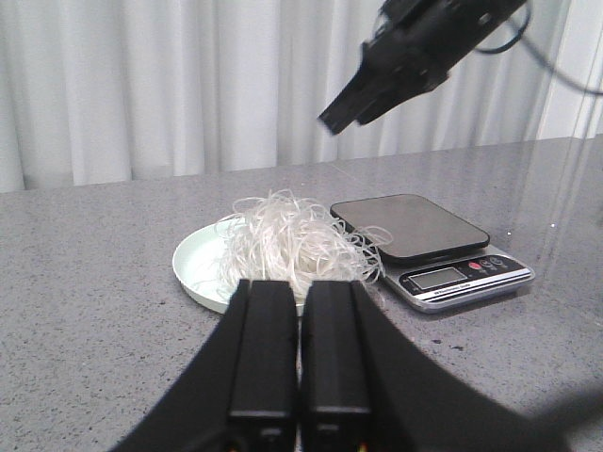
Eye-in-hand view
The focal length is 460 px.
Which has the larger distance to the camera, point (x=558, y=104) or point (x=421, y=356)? Point (x=558, y=104).
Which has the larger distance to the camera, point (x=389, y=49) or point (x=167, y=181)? Point (x=167, y=181).
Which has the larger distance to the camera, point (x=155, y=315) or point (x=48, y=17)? Point (x=48, y=17).
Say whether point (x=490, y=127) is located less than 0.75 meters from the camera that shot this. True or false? False.
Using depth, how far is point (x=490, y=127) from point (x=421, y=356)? ~1.043 meters.
